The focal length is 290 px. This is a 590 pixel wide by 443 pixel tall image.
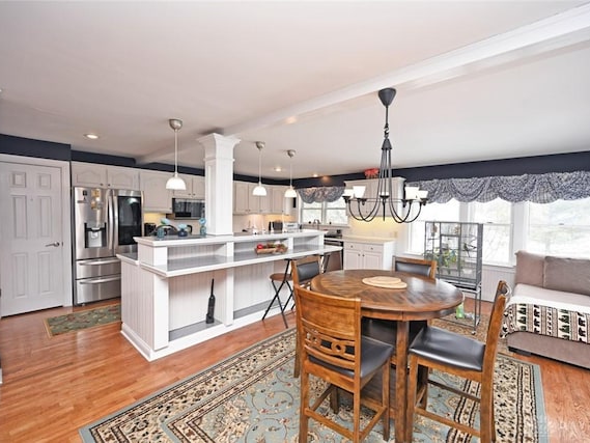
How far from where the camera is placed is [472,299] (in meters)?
4.79

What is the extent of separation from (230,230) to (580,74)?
3.43 meters

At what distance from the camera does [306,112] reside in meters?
2.56

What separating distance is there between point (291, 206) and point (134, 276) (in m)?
5.02

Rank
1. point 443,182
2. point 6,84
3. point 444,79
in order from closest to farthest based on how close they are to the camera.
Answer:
1. point 444,79
2. point 6,84
3. point 443,182

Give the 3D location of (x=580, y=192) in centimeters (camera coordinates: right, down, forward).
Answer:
(397, -40, 382)

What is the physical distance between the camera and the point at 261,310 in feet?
12.9

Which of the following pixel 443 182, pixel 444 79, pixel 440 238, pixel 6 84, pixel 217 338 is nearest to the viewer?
pixel 444 79

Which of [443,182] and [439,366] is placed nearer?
[439,366]

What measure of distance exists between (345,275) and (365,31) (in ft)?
6.09

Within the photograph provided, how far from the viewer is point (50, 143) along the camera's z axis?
13.9 feet

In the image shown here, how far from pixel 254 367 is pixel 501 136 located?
3.76m

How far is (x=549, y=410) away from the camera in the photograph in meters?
2.03

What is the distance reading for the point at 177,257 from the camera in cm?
324

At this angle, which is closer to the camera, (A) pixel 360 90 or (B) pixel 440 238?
(A) pixel 360 90

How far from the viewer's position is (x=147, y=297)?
2914mm

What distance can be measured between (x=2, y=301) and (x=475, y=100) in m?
5.89

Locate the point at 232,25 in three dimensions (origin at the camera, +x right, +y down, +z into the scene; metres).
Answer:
(-0.33, -1.04, 1.54)

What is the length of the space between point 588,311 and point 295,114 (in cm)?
327

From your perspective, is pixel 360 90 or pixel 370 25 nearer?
pixel 370 25

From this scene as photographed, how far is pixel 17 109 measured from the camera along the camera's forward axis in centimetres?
294

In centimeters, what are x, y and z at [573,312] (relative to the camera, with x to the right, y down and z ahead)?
(263, 86, 260)

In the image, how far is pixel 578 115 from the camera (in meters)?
2.61
